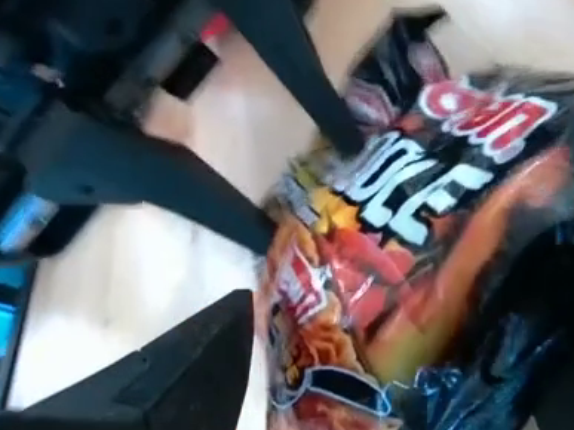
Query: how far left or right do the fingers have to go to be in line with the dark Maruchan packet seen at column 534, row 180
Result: Right by 22 mm.
